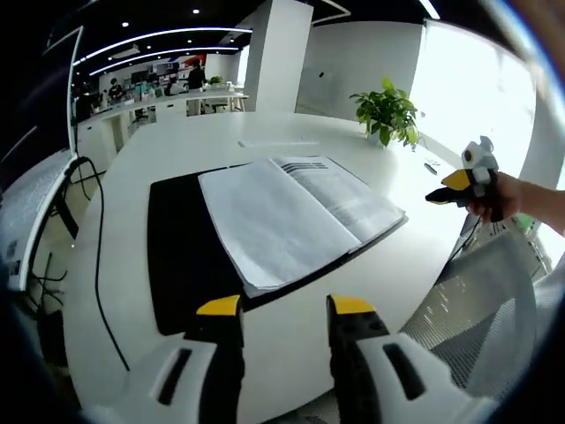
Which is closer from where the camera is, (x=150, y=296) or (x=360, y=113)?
(x=150, y=296)

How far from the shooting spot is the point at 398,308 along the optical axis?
0.194 meters

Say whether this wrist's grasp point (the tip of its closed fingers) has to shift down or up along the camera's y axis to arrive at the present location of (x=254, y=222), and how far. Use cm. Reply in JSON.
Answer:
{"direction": "up", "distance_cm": 4.3}

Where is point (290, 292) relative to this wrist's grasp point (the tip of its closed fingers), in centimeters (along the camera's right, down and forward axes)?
(0.3, 3.7, 9.0)

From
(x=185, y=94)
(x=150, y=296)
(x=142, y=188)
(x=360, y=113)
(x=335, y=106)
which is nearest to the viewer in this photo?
(x=150, y=296)

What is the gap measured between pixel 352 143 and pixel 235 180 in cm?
61.7

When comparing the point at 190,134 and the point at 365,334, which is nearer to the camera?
the point at 365,334

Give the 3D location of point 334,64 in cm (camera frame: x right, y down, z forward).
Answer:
(87.0, -260.9, 245.2)

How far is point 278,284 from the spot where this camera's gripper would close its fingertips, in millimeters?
97

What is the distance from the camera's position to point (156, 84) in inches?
113.91

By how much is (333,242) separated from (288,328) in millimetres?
142

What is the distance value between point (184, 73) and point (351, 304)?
5435 millimetres

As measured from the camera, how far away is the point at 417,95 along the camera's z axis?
5.366 feet

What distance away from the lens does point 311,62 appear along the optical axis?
278.8 cm

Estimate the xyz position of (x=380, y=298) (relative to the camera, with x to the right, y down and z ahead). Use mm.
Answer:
(128, 116, 208)

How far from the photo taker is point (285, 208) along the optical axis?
313 mm

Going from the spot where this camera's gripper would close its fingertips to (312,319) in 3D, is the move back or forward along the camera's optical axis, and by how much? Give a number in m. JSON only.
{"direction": "forward", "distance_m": 0.067}

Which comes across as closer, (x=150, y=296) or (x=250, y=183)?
(x=150, y=296)

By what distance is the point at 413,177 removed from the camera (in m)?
0.601

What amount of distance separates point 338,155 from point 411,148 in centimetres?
99.6

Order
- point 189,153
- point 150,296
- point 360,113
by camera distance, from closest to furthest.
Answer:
point 150,296, point 189,153, point 360,113

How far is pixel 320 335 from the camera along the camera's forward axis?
0.549ft

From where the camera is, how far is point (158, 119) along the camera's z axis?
1.640 m

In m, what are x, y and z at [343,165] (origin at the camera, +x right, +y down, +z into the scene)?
(0.174, -0.137, 0.521)

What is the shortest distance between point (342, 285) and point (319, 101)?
357.9 centimetres

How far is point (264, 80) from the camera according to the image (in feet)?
7.470

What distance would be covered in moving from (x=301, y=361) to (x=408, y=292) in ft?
0.610
